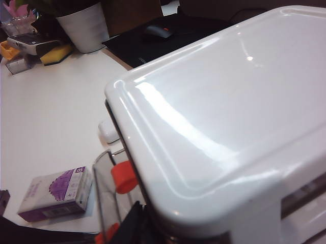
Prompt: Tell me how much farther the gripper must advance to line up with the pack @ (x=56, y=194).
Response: Around 12.2 cm

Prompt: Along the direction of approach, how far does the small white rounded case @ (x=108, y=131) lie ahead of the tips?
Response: Around 23.9 cm

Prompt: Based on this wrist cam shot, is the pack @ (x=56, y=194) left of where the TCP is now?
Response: Yes

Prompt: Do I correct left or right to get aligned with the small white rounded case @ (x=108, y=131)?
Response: Left

